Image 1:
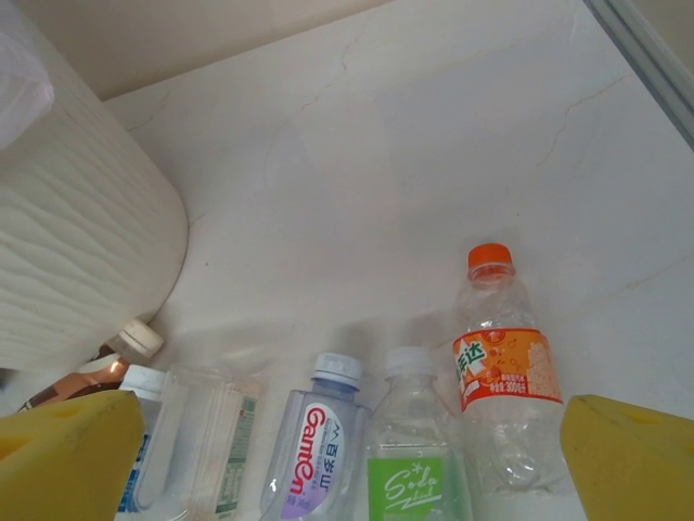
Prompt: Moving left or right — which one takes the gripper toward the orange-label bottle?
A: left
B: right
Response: B

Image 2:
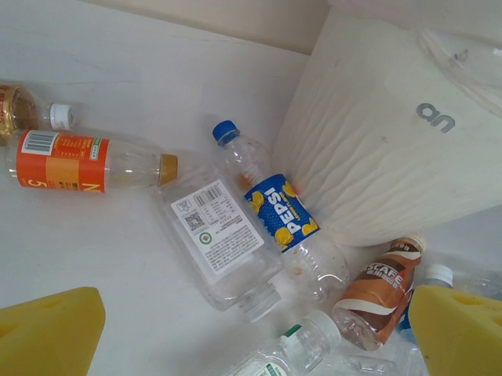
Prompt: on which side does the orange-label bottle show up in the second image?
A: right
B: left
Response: B

